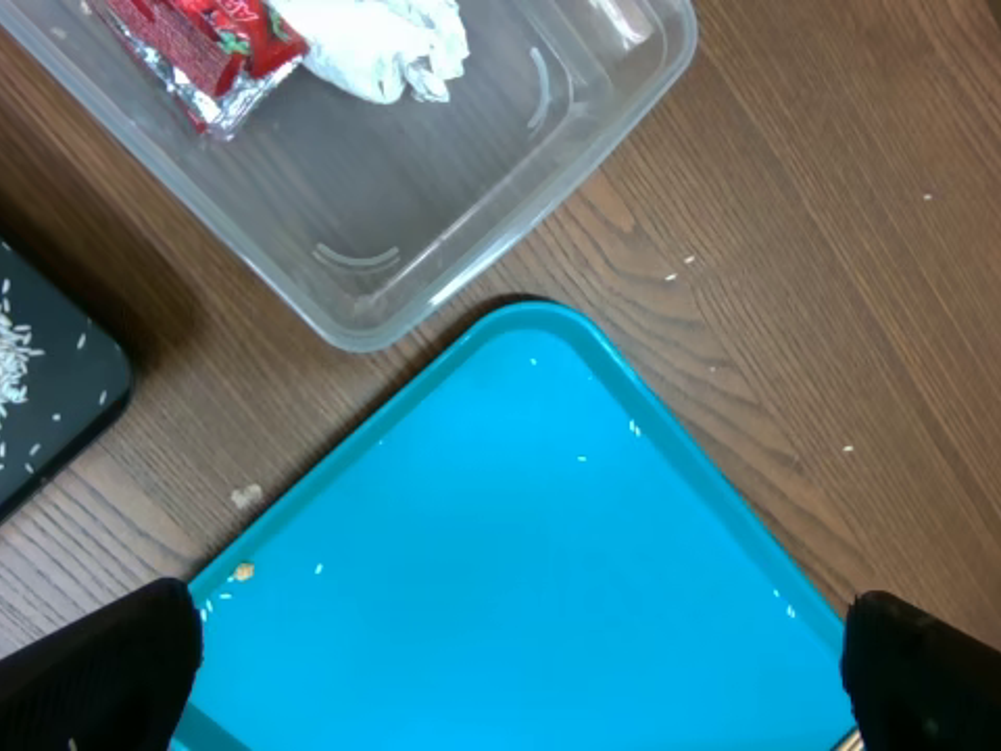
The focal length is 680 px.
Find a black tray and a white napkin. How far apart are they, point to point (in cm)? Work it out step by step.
Black tray: pixel (78, 378), depth ≈ 29.9 cm
White napkin: pixel (388, 42), depth ≈ 27.8 cm
Offset in the image plane ≈ 19.9 cm
Depth offset = 29.9 - 27.8 = 2.1 cm
Straight-line distance = √(offset in the image plane² + depth offset²) = √(19.9² + 2.1²) = 20.0 cm
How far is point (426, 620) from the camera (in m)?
0.367
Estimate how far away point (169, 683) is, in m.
0.088
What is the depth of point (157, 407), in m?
0.320
